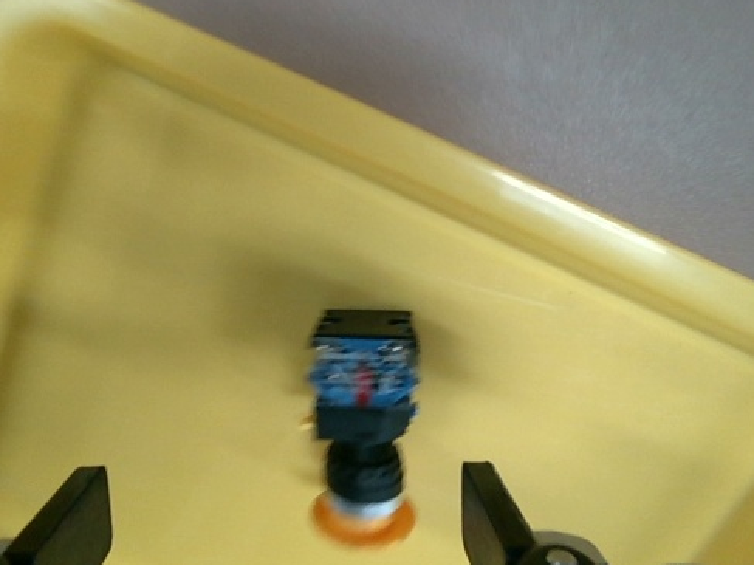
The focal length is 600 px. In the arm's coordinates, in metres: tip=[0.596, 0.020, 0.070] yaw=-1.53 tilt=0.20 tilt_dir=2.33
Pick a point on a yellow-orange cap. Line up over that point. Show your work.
Yellow-orange cap: pixel (363, 527)
Going straight down, the gripper lands at: (308, 408)
Gap right in the picture ≈ 0.018 m
Gap up in the picture ≈ -0.045 m
Picture right, in the arm's axes = (cos(yaw), sin(yaw)) = (cos(-1.53), sin(-1.53)) = (0.041, -0.999)
Picture up, in the arm's axes = (-sin(yaw), cos(yaw)) = (0.999, 0.041)
Move = gap right · picture right + gap up · picture up = 0.018 · (0.041, -0.999) + (-0.045) · (0.999, 0.041) = (-0.044, -0.020) m
Goal = tip + move = (0.596, 0.020) + (-0.044, -0.020) = (0.552, 0.000) m
Length of the move = √((-0.044)² + (-0.020)²) = 0.048 m
Lined up before moving (within 0.02 m)? 0.048 ≥ 0.02, so no
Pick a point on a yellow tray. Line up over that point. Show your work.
Yellow tray: pixel (119, 271)
Going straight down, the gripper lands at: (308, 408)
Gap right in the picture ≈ -0.078 m
Gap up in the picture ≈ 0.037 m
Picture right, in the arm's axes = (cos(yaw), sin(yaw)) = (cos(-1.53), sin(-1.53)) = (0.041, -0.999)
Picture up, in the arm's axes = (-sin(yaw), cos(yaw)) = (0.999, 0.041)
Move = gap right · picture right + gap up · picture up = -0.078 · (0.041, -0.999) + 0.037 · (0.999, 0.041) = (0.034, 0.079) m
Goal = tip + move = (0.596, 0.020) + (0.034, 0.079) = (0.630, 0.099) m
Length of the move = √(0.034² + 0.079²) = 0.086 m
Lined up before moving (within 0.02 m)? 0.086 ≥ 0.02, so no
